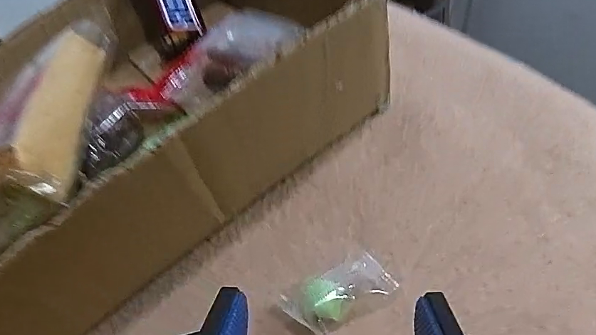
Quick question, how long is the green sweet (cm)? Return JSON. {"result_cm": 3.8}
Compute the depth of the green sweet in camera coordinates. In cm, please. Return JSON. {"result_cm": 15.3}
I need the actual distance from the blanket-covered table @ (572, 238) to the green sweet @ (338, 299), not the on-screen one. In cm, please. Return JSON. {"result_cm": 9.6}
